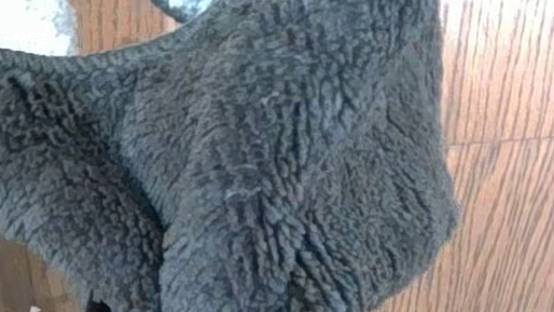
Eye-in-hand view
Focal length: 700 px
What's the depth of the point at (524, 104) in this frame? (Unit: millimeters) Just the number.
496

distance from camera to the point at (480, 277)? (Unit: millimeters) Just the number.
529

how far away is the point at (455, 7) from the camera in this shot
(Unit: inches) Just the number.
18.4

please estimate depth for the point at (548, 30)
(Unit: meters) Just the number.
0.486

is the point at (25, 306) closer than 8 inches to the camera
No.

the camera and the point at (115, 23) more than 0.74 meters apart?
No.

